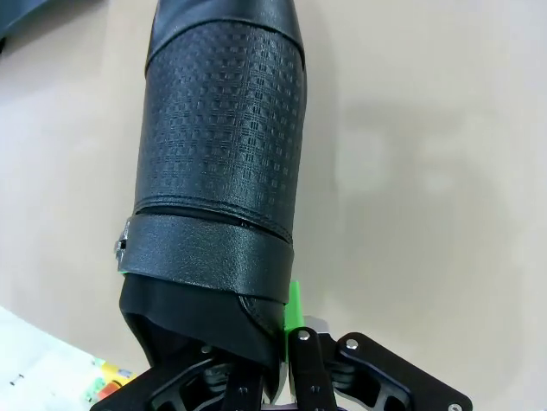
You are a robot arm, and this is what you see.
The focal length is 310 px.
- the point at x=44, y=246 distance from lens: 30.8 centimetres
- the point at x=31, y=102 distance from lens: 27.2 centimetres
- the point at x=358, y=228 distance from lens: 21.8 centimetres
- the point at x=319, y=315 distance from lens: 23.9 centimetres
- the point at x=356, y=98 distance from lens: 20.0 centimetres
- the point at x=83, y=329 distance from lens: 32.1 centimetres
- lens-to-point at x=500, y=231 distance: 19.1 centimetres
